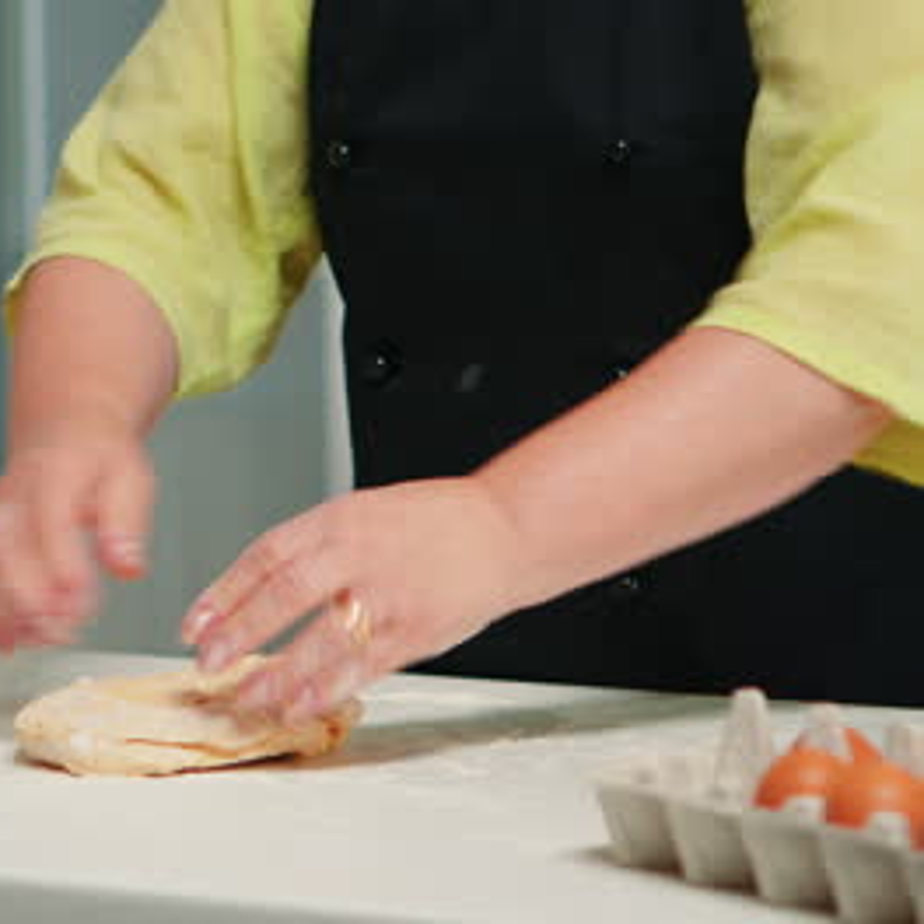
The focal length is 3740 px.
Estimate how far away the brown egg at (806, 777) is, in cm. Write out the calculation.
Edge pixels: (753, 803), (847, 763)
Physical size ≈ 4.4 cm
Size in the image = √((847 - 753)² + (803 - 763)²) = 102 px
Distance from the camera = focal length · physical size / size in the image = 3740 · 4.4 / 102 = 161.3 cm
